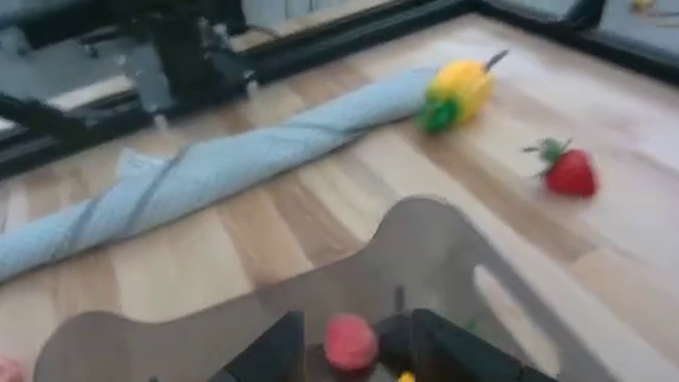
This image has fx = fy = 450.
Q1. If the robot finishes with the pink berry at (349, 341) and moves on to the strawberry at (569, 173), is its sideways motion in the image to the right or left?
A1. right

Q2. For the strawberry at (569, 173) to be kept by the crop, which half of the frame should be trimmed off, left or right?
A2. left

